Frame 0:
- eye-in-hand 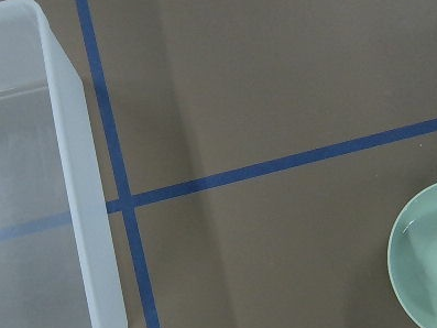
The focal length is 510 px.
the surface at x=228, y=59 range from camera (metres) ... 0.434
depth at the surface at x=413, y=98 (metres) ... 0.416
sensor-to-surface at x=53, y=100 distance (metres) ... 0.333
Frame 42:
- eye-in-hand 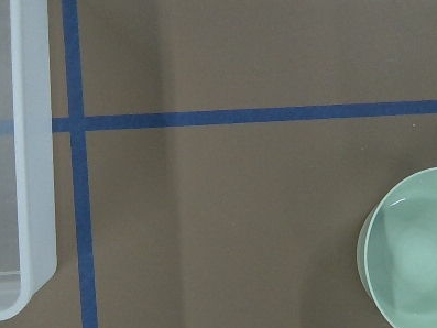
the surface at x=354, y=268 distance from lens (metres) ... 0.358
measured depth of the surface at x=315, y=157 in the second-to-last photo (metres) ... 0.411
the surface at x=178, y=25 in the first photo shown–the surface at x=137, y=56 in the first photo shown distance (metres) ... 0.044
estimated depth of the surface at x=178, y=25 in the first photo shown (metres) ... 0.443
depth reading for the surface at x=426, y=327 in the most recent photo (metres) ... 0.345
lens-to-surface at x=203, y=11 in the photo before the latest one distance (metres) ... 0.445
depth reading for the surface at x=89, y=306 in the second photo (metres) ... 0.338
